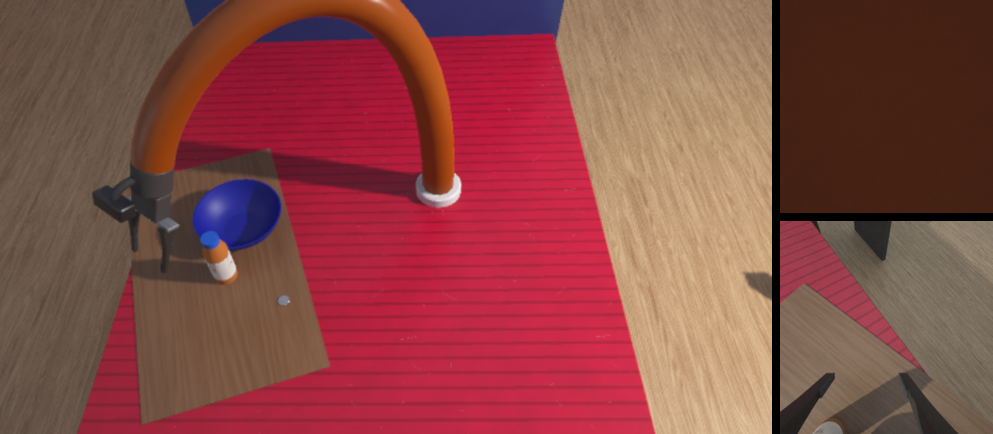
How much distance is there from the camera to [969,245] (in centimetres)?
162.3

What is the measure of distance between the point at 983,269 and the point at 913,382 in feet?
6.176

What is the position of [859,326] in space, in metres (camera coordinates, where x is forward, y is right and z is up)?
(0.257, -0.057, 0.002)

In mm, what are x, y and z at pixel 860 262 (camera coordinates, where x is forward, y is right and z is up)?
(1332, -280, 691)

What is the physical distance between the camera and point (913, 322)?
1.191 m

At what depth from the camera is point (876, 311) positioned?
0.901 ft

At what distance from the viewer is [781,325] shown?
23.4 centimetres

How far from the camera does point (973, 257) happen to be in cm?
156.7

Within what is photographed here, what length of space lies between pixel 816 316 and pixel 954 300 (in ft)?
4.498

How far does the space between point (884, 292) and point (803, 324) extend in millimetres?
1075

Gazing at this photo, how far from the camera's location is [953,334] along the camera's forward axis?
1.211m

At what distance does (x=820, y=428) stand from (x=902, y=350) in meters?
0.177

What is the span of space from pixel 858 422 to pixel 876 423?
0.100ft

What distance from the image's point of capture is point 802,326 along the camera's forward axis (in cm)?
23.9

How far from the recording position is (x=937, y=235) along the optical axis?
1.614 metres

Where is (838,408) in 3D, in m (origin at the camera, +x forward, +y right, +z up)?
(0.206, -0.080, -0.135)

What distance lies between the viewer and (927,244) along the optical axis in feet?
5.058
